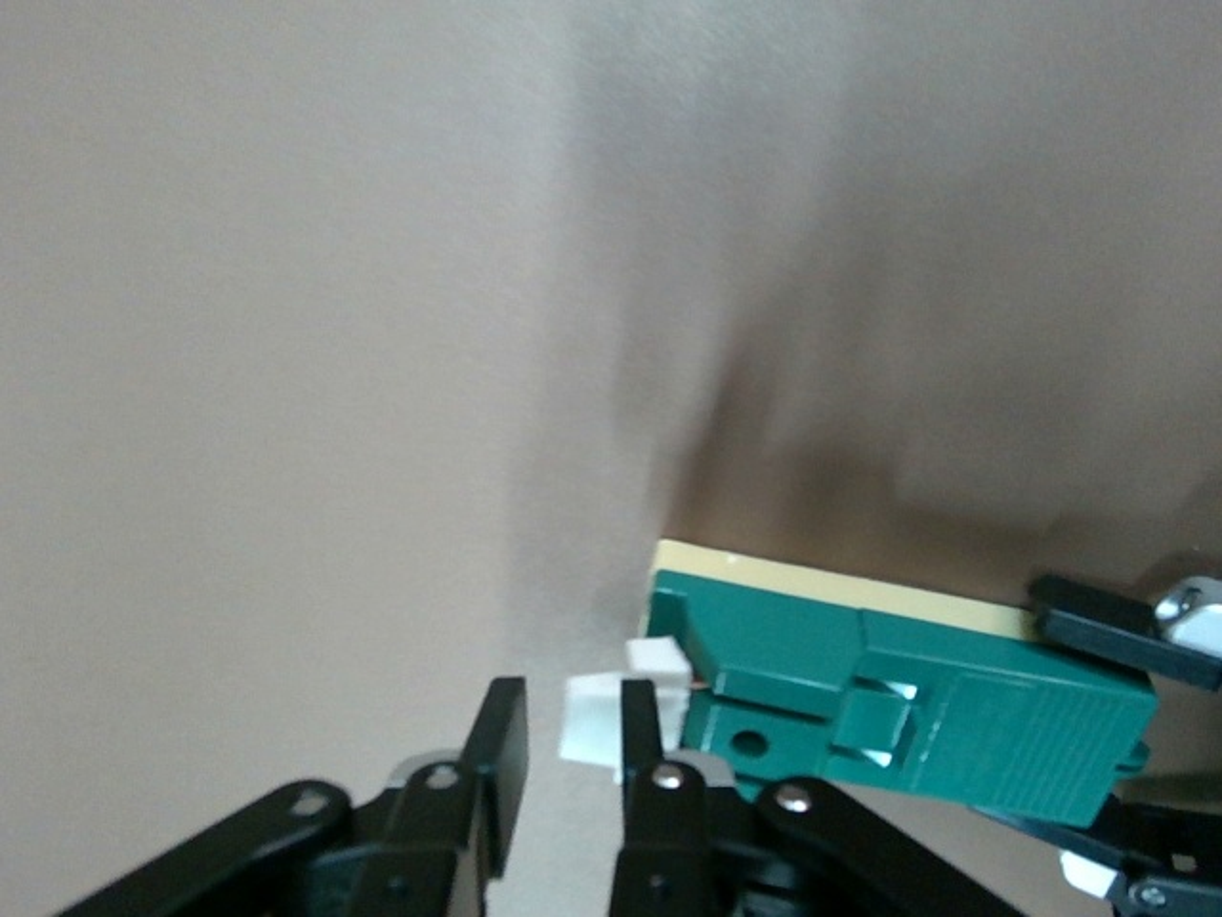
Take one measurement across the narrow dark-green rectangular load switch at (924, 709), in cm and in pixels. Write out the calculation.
Real span ~ 11.2 cm
Edge pixels: (694, 665), (1146, 753)
Span in pixels = sqrt((1146 - 694)**2 + (753 - 665)**2) = 460 px
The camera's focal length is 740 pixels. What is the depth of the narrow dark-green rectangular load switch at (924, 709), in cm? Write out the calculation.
Depth = focal length * real span / span in pixels = 740 * 11.2 / 460 = 18.0 cm
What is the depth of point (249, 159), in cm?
18.2
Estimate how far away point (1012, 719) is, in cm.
17.2
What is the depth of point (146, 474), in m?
0.224
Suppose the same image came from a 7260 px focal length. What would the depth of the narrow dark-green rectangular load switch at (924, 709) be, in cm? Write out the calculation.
Depth = focal length * real span / span in pixels = 7260 * 11.2 / 460 = 176.8 cm
